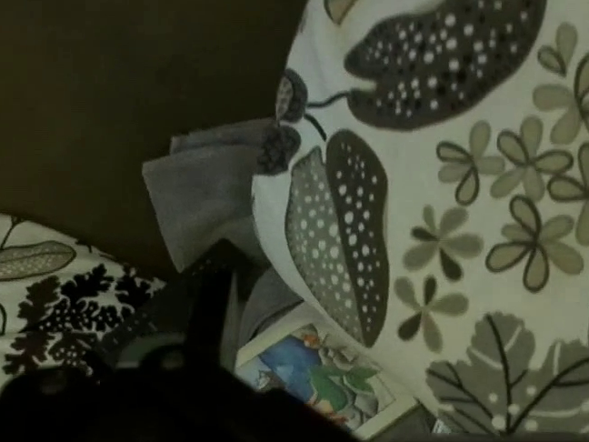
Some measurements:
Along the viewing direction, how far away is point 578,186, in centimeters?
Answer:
39.9 cm.
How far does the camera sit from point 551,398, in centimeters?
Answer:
39.2 cm.
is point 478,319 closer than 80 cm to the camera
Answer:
Yes.
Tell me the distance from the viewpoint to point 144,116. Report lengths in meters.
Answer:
0.662 m.
